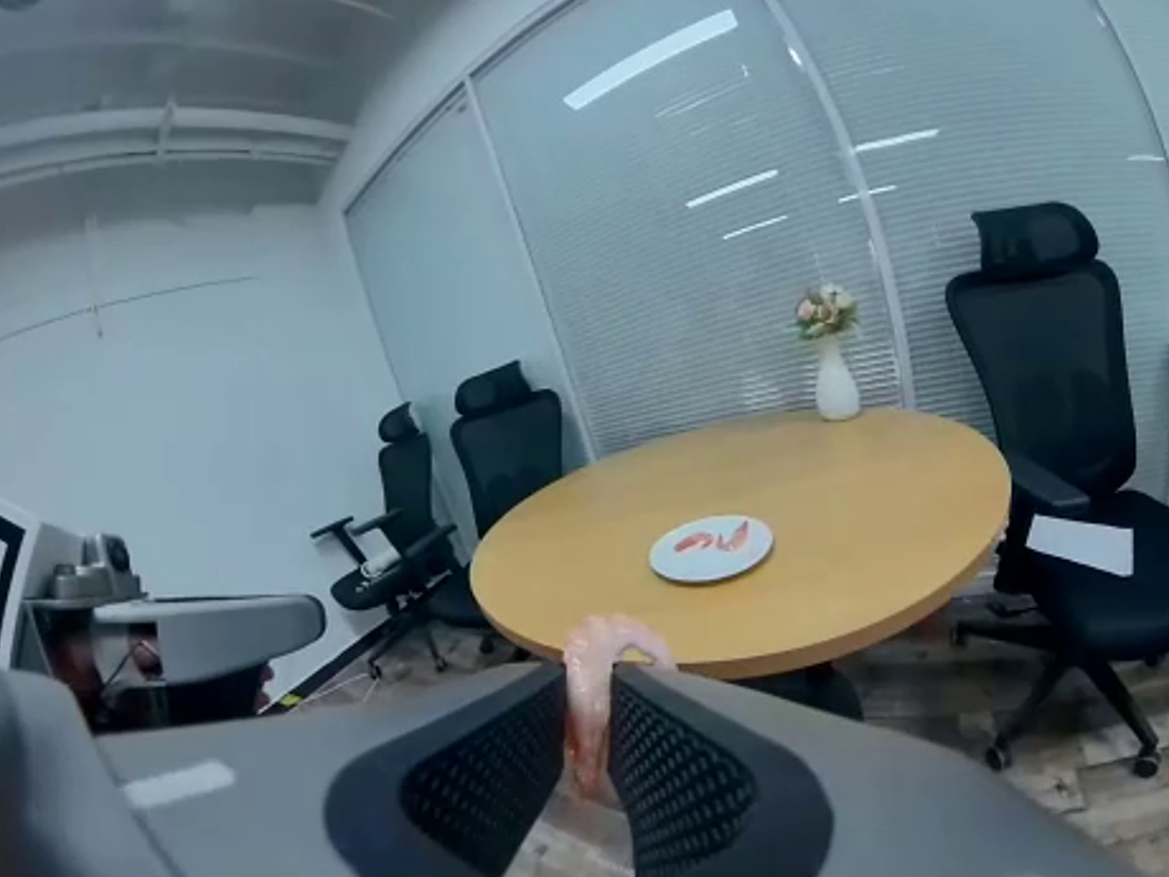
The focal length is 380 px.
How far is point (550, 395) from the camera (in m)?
1.420
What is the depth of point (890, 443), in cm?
57.8
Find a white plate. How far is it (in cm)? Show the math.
Pixel: (700, 563)
Edges: (649, 555), (770, 543)
Size in pixels = √((770 - 649)² + (555 - 543)²) = 122 px
Physical size ≈ 14.9 cm
Depth = focal length · physical size / size in pixels = 380 · 14.9 / 122 = 46.4 cm
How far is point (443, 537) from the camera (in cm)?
132.4
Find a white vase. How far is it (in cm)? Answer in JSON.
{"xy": [834, 385], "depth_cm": 77.5}
